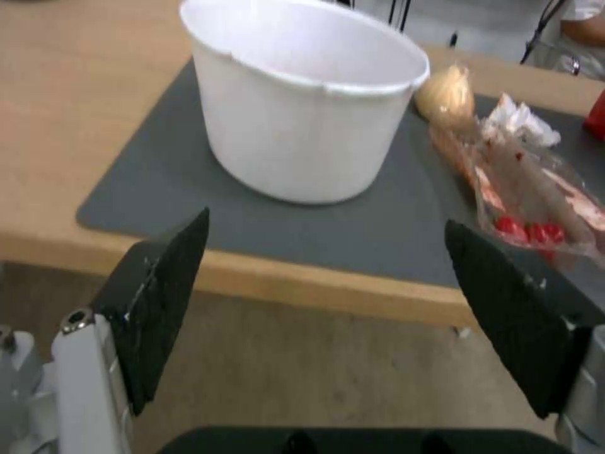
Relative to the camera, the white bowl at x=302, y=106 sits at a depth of 22.5cm.
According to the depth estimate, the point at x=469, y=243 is 10.7cm from the camera.
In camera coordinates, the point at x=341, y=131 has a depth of 24.2cm.
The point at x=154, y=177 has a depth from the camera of 27.5cm.
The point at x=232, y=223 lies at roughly 25.7cm from the camera.
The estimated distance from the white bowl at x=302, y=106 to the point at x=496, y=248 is 16.0cm.
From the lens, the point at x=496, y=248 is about 9.4cm away.
